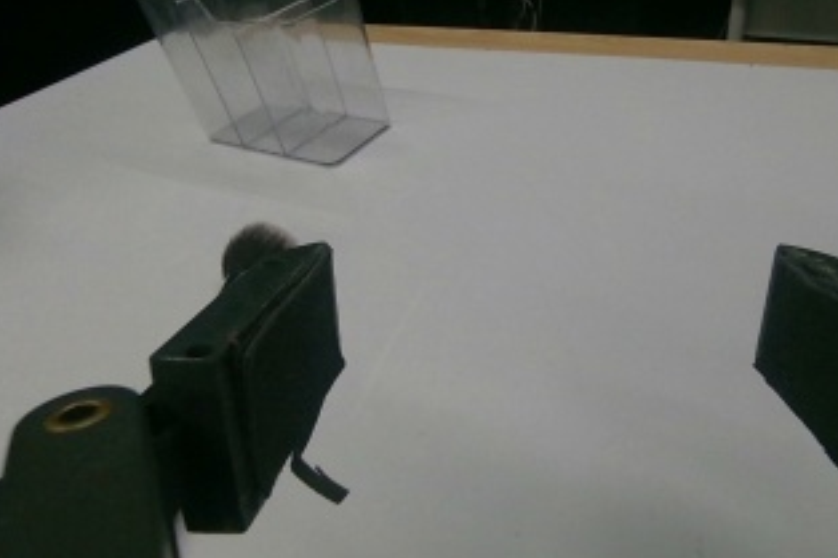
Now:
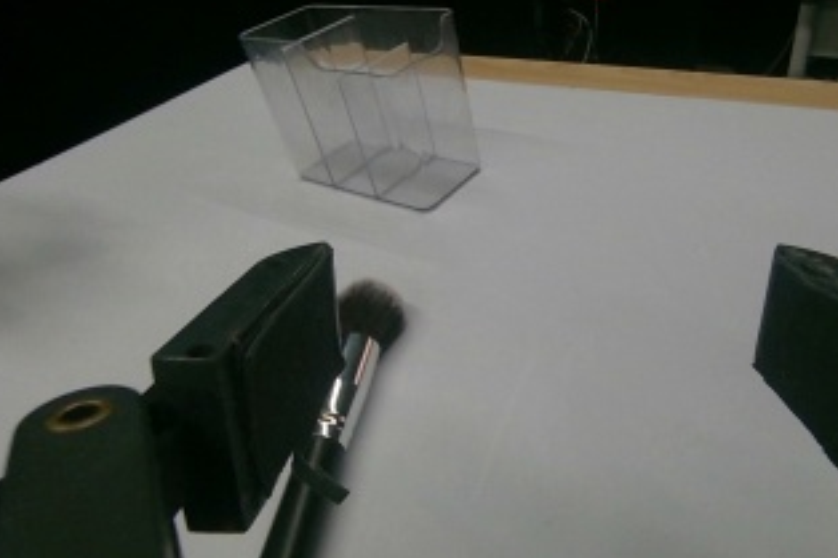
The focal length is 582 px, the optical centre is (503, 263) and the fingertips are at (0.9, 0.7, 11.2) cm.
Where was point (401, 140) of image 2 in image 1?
[308, 99]
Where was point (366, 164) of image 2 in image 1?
[275, 126]
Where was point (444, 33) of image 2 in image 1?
out of view
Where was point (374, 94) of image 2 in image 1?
[275, 47]
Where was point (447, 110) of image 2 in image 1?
[352, 64]
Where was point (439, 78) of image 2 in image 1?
[340, 28]
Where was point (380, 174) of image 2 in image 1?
[289, 135]
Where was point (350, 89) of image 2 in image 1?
[249, 41]
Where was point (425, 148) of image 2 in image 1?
[334, 106]
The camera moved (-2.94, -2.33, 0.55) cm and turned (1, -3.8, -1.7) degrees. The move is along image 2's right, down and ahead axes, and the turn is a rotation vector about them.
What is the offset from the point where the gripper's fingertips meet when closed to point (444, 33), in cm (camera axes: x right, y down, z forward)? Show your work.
In image 1: out of view, so can't triangulate
Depth ≈ 31.5 cm
Right of the camera = (x - centre x) × depth / focal length = (444 - 503) × 31.5 / 582 = -3.2 cm
Down from the camera = (y - centre y) × depth / focal length = (33 - 263) × 31.5 / 582 = -12.4 cm
From the fingertips = (right, down, depth) - fingertips = (-3.2, -12.4, 31.5) - (0.9, 0.7, 11.2) = (-4.1, -13.1, 20.3) cm
Is that point where the fingertips would close? no
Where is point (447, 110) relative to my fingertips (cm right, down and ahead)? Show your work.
In image 1: (352, 64)
Lens distortion: small
Corrected for the turn = (352, 64) rotated by (-1, 3.8, 1.7) degrees = (399, 74)
Shift in x = 399 - 447 = -48 px
Pixels from centre = 399 - 503 = -104 px
Depth = (focal length × move right - pixels from centre × move ahead) / shift = (582 × (-2.94) - (-104) × 0.55) / (-48) = (-1711.08 - (-57.2)) / (-48) = -1653.88 / (-48) = 34.5 cm
Right of the camera = (x - centre x) × depth / focal length = (447 - 503) × 34.5 / 582 = -3.3 cm
Down from the camera = (y - centre y) × depth / focal length = (110 - 263) × 34.5 / 582 = -9.1 cm
From the fingertips = (right, down, depth) - fingertips = (-3.3, -9.1, 34.5) - (0.9, 0.7, 11.2) = (-4.2, -9.8, 23.3) cm
Is that point where the fingertips would close? no
